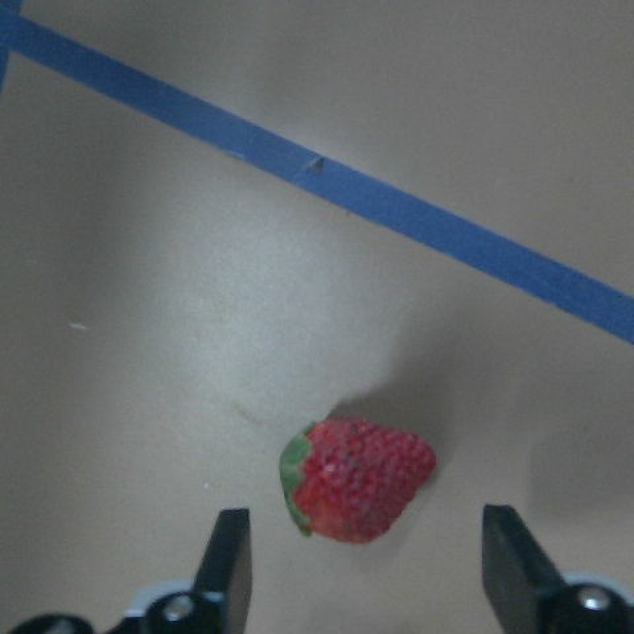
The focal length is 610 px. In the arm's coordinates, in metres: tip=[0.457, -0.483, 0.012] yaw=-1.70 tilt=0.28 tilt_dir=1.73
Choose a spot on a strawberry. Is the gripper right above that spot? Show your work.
Strawberry: pixel (353, 472)
Spot straight below the gripper: (365, 539)
Error right in the picture ~ -0.001 m
Error up in the picture ~ 0.023 m
Picture right, in the arm's axes = (cos(yaw), sin(yaw)) = (cos(-1.70), sin(-1.70)) = (-0.129, -0.992)
Picture up, in the arm's axes = (-sin(yaw), cos(yaw)) = (0.992, -0.129)
Move = error right * picture right + error up * picture up = -0.001 * (-0.129, -0.992) + 0.023 * (0.992, -0.129) = (0.023, -0.002) m
Target = tip + move = (0.457, -0.483) + (0.023, -0.002) = (0.480, -0.485) m
Length of the move = sqrt(0.023**2 + (-0.002)**2) = 0.023 m
Lined up (within 0.02 m)? 0.023 >= 0.02, so no
